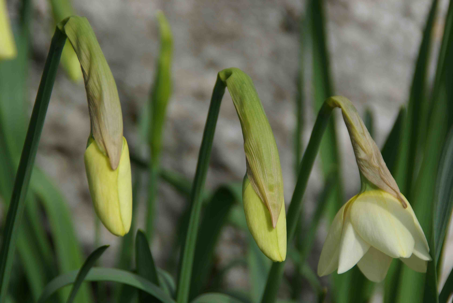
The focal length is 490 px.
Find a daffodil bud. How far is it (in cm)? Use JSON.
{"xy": [104, 132], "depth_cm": 14.1}
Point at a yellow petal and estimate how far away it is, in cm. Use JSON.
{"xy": [110, 188], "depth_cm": 14.2}
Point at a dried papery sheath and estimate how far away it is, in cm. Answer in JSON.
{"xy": [257, 141], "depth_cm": 14.3}
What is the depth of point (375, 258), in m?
0.181
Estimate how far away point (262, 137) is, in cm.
14.2
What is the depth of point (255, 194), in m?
0.145
